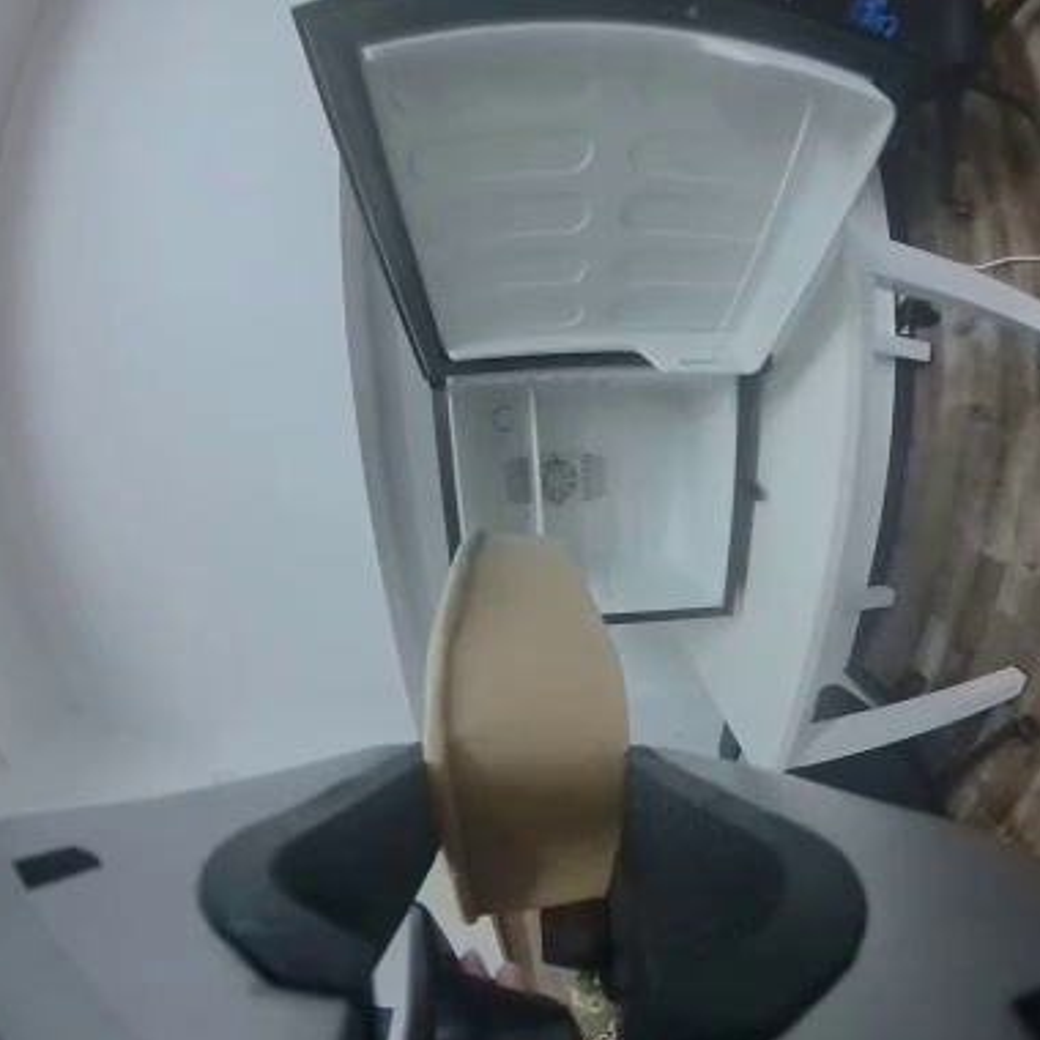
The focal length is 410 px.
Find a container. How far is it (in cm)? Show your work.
Location: (524, 756)
Edges: (422, 726), (628, 726)
Apparent size = 628 − 422 = 206 px
True size ≈ 4.7 cm
Distance from the camera = focal length × true size / apparent size = 410 × 4.7 / 206 = 9.4 cm
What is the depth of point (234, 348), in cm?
77.5
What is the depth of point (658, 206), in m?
0.295
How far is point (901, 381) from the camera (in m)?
0.893
